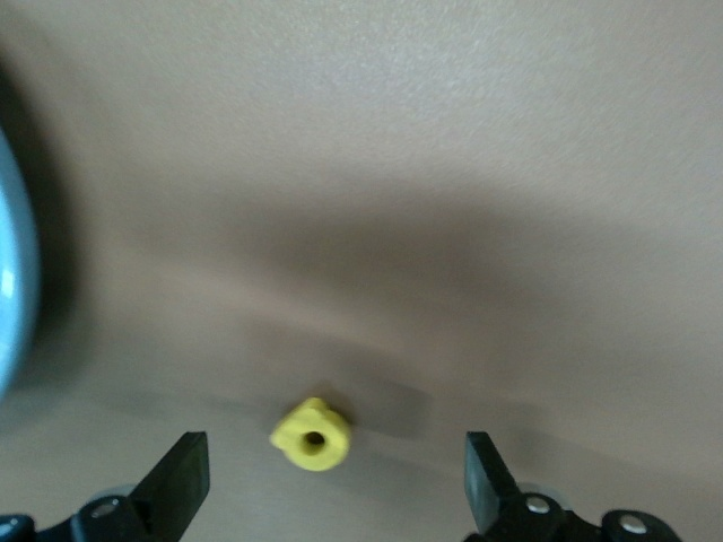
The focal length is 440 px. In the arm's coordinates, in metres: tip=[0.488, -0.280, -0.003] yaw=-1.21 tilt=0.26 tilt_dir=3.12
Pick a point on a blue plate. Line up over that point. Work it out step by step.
Blue plate: at (18, 239)
Going straight down, the gripper lands at: (337, 441)
Gap right in the image: about -0.089 m
Gap up in the image: about 0.082 m
Image right, in the arm's axes = (cos(yaw), sin(yaw)) = (cos(-1.21), sin(-1.21)) = (0.353, -0.936)
Image up, in the arm's axes = (-sin(yaw), cos(yaw)) = (0.936, 0.353)
Move = gap right * image right + gap up * image up = -0.089 * (0.353, -0.936) + 0.082 * (0.936, 0.353) = (0.045, 0.112) m
Goal = tip + move = (0.488, -0.280) + (0.045, 0.112) = (0.533, -0.168) m
Length of the move = sqrt(0.045^2 + 0.112^2) = 0.121 m
Lined up before moving (within 0.02 m)? 0.121 >= 0.02, so no
